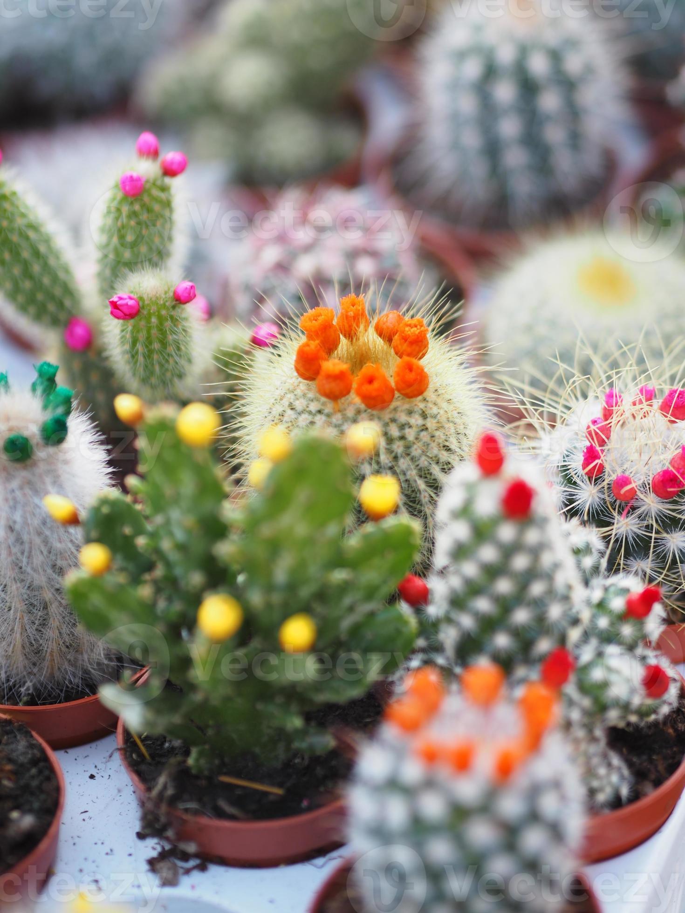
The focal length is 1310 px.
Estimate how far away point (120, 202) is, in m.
0.345
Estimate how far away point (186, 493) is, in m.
0.264
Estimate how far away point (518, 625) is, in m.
0.272
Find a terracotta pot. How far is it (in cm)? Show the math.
Location: (250, 833)
Edges: (139, 798), (340, 845)
Apparent span = √((340 - 139)² + (845 - 798)²) = 206 px
True span ≈ 4.6 cm
Distance = focal length × true span / apparent span = 1310 × 4.6 / 206 = 29.3 cm
